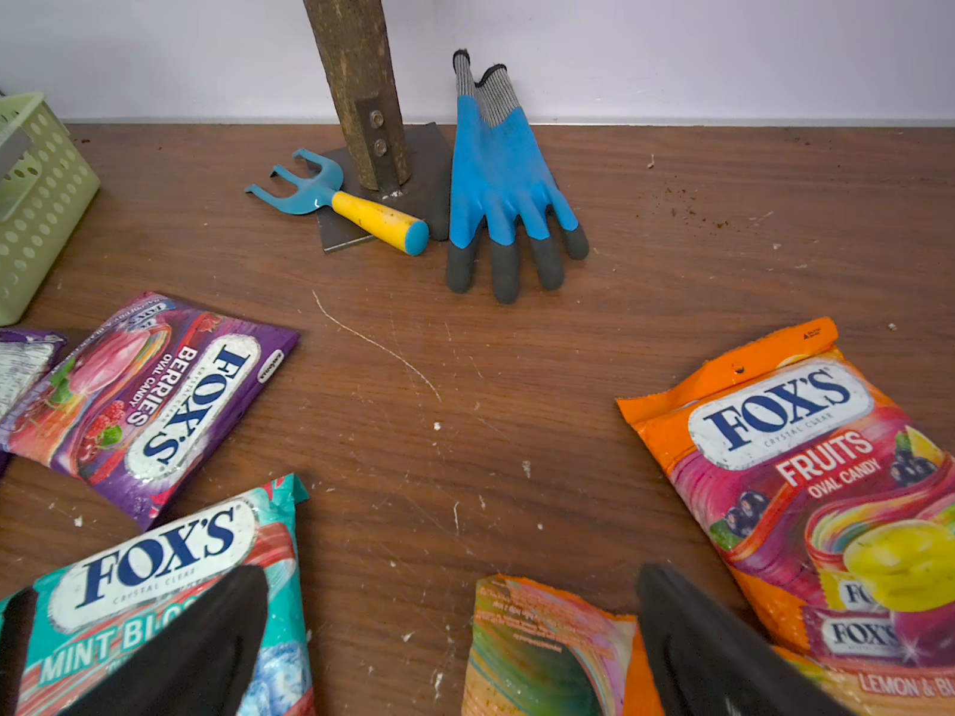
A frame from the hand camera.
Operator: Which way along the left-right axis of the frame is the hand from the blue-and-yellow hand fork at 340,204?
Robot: right
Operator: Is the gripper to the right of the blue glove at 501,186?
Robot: nope
